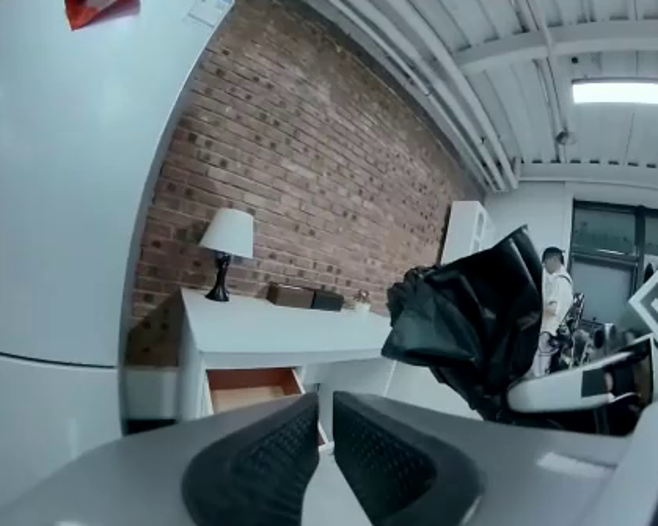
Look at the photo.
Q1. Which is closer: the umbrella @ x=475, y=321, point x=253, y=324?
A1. Looks like the umbrella @ x=475, y=321.

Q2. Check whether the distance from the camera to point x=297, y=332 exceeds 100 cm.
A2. No.

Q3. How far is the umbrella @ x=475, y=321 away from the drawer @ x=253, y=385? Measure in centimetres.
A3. I get 74.3 cm.

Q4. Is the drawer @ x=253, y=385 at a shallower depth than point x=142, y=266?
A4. Yes.

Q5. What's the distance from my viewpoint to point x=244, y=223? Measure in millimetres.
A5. Maybe 876 mm.

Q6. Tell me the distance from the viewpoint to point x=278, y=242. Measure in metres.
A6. 1.198 m or so.

